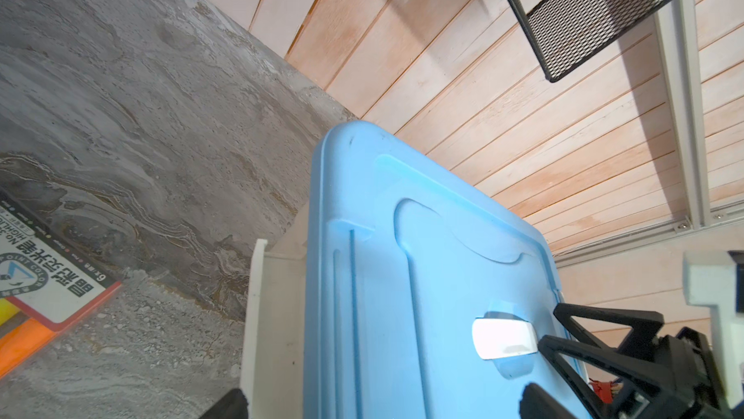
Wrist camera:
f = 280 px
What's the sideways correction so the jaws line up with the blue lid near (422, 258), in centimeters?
2.5 centimeters to the right

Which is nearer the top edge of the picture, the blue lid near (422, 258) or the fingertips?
the blue lid near (422, 258)

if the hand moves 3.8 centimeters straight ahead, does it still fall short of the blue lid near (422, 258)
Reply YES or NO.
YES

